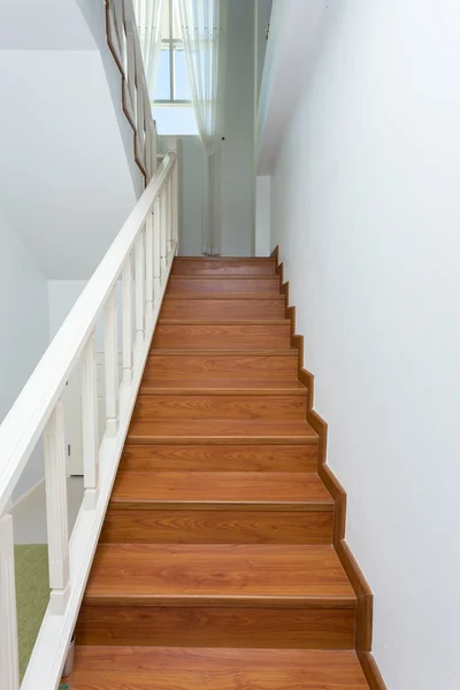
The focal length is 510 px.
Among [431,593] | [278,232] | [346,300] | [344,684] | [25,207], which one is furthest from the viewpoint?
[278,232]

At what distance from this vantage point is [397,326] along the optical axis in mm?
1322

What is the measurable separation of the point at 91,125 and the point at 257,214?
258 cm

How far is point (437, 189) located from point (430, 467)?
598mm

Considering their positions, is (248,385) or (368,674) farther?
(248,385)

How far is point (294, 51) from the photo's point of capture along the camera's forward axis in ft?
8.37

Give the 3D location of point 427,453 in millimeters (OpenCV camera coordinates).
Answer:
(436, 240, 1134)

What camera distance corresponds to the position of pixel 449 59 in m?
1.03

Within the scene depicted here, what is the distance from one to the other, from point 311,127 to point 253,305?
1.28 m

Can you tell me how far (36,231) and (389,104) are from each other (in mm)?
2813

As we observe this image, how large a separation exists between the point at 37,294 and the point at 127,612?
2921mm

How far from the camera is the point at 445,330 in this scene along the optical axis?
3.44 feet

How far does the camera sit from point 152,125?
3457 millimetres

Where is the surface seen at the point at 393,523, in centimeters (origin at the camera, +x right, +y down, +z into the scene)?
(43, 47, 134)

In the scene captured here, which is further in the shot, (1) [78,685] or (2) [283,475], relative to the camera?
(2) [283,475]

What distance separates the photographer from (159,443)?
7.56 ft

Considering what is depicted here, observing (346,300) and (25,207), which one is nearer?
(346,300)

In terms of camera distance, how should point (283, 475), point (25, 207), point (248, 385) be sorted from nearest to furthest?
point (283, 475) < point (248, 385) < point (25, 207)

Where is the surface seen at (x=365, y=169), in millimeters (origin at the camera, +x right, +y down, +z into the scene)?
(425, -551, 1612)

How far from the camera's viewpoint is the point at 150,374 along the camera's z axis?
2.87 m

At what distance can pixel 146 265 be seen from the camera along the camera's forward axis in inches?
110

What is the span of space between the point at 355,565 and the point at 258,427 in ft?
2.99

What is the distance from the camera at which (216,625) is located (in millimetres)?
1652
